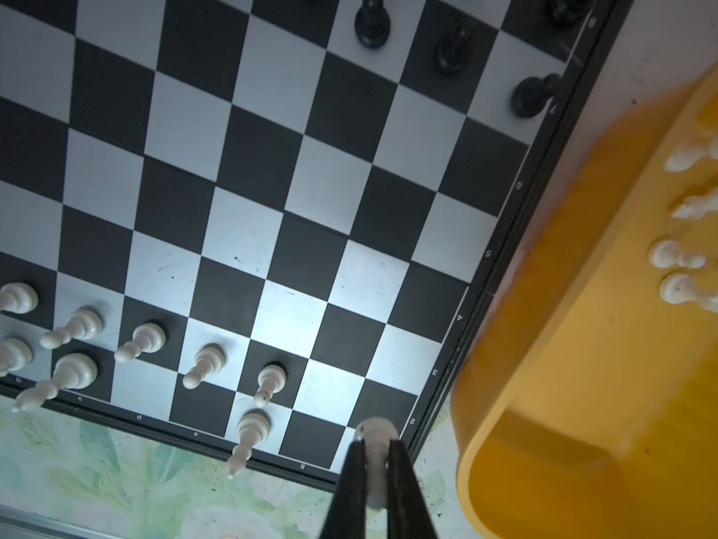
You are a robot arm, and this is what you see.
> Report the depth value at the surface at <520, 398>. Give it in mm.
197 mm
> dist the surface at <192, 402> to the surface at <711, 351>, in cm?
33.3 cm
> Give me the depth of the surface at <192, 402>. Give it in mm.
189 mm
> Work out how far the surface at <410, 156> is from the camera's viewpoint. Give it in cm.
15.2 cm
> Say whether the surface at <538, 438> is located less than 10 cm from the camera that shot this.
No
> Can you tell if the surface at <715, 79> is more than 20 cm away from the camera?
No
